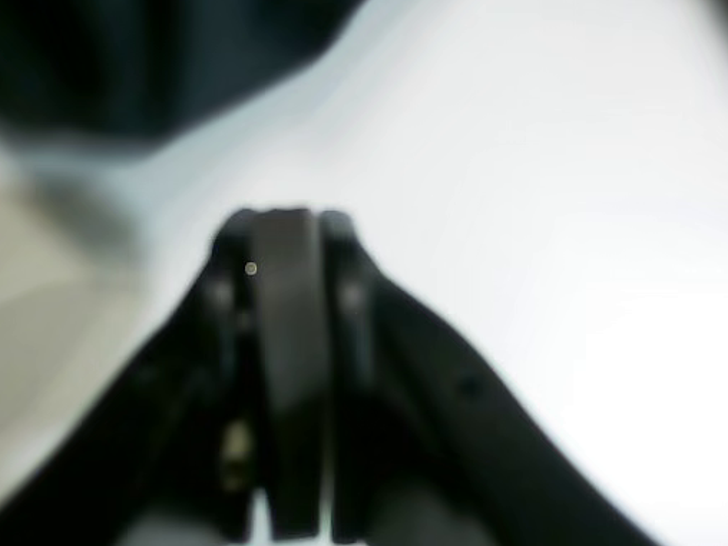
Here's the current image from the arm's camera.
pixel (125, 505) distance from viewpoint: 64 millimeters.
pixel (45, 338) or pixel (725, 274) in front: Pixel (45, 338).
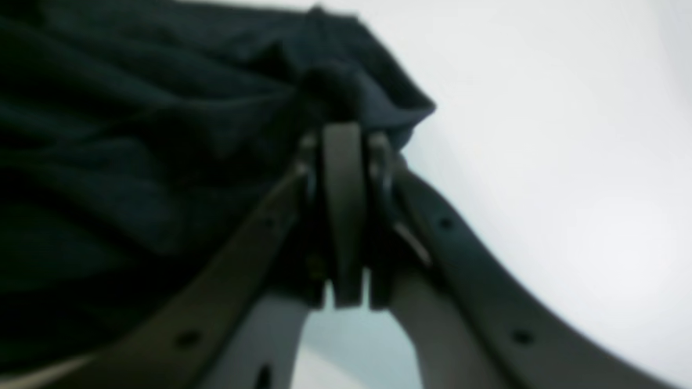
the t-shirt at (92, 144) distance from viewpoint: 181 millimeters.
pixel (463, 318) or pixel (216, 149) in front: Pixel (463, 318).
